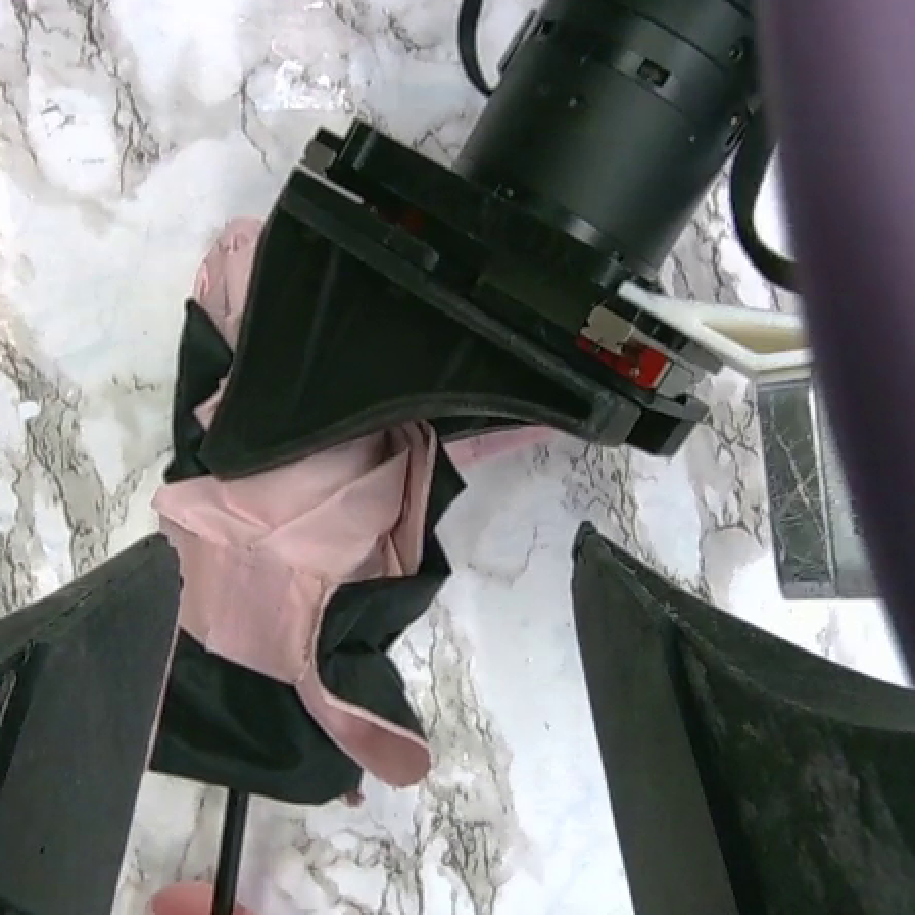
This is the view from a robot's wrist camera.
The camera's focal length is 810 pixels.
What distance separates the thin dark shaft from the camera? I need it in inches. Tell me briefly.
9.6 inches, roughly.
How far left or right should I steer the arm to line up with the thin dark shaft? I need it in inches. Tell me briefly.
Just about 1.9 inches left.
